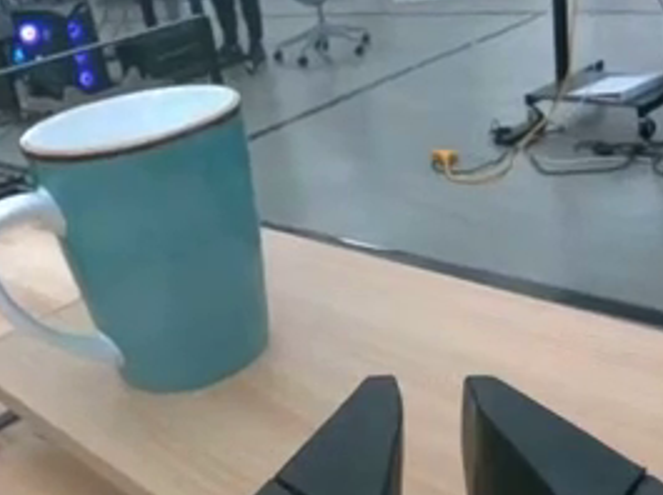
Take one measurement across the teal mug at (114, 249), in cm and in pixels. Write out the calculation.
Physical size ≈ 12.8 cm
Edge pixels: (93, 103), (135, 385)
Size in pixels = sqrt((135 - 93)^2 + (385 - 103)^2) = 285 px
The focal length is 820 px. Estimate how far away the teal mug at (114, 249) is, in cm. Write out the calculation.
Distance from the camera = focal length * physical size / size in pixels = 820 * 12.8 / 285 = 36.8 cm
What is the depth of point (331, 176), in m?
3.159
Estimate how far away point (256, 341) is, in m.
0.375
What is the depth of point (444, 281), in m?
0.420
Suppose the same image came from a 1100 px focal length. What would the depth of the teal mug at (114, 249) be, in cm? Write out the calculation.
Distance from the camera = focal length * physical size / size in pixels = 1100 * 12.8 / 285 = 49.4 cm
